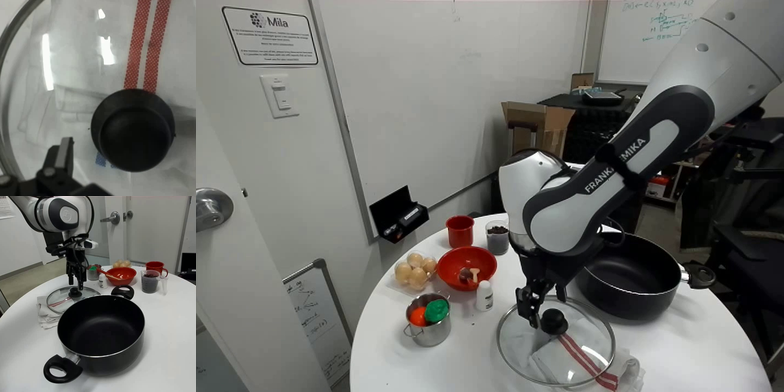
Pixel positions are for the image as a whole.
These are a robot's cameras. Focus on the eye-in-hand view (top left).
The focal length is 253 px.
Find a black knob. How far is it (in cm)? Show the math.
Location: (136, 142)
Edge pixels: (104, 99), (163, 158)
Apparent span = sqrt((163 - 104)^2 + (158 - 99)^2) = 83 px
True span ≈ 6.3 cm
Depth = focal length * true span / apparent span = 253 * 6.3 / 83 = 19.2 cm
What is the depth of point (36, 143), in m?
0.243
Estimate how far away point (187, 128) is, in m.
0.224
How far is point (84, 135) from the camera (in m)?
0.229
